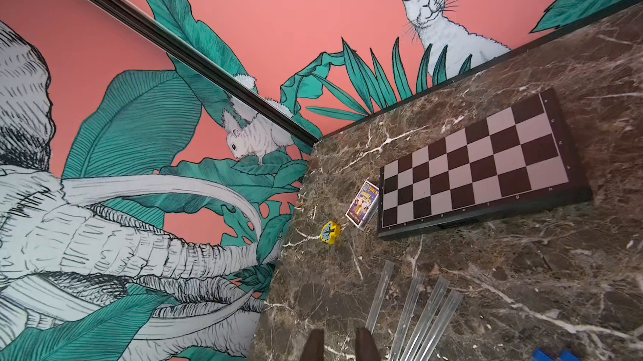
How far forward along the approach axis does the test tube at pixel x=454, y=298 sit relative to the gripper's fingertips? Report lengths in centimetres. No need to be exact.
approximately 18 cm
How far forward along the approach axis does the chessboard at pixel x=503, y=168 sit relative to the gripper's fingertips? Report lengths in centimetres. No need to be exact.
approximately 24 cm
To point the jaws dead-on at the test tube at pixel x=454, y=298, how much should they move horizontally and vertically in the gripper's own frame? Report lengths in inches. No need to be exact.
right: 6 in; down: 7 in
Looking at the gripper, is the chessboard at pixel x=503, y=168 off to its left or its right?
right
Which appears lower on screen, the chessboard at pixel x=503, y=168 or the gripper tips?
the gripper tips
